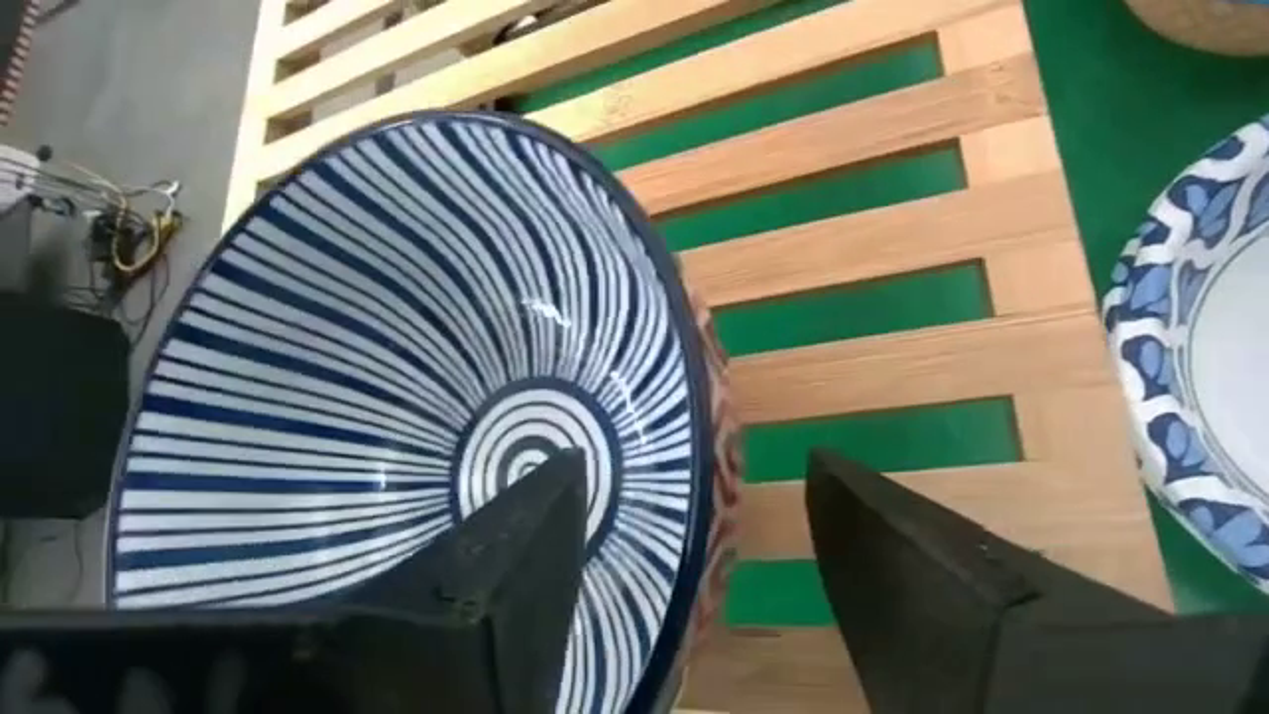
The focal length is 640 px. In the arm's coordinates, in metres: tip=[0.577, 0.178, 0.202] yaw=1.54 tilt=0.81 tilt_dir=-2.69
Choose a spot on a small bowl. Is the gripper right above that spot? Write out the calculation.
Small bowl: pixel (419, 377)
Where the gripper would land: (734, 490)
Gap right in the picture ~ -0.064 m
Gap up in the picture ~ 0.026 m
Picture right, in the arm's axes = (cos(yaw), sin(yaw)) = (cos(1.54), sin(1.54)) = (0.031, 1.000)
Picture up, in the arm's axes = (-sin(yaw), cos(yaw)) = (-1.000, 0.031)
Move = gap right * picture right + gap up * picture up = -0.064 * (0.031, 1.000) + 0.026 * (-1.000, 0.031) = (-0.028, -0.063) m
Target = tip + move = (0.577, 0.178) + (-0.028, -0.063) = (0.549, 0.115) m
Distance to move = sqrt((-0.028)**2 + (-0.063)**2) = 0.069 m
Lined up (within 0.02 m)? 0.069 >= 0.02, so no
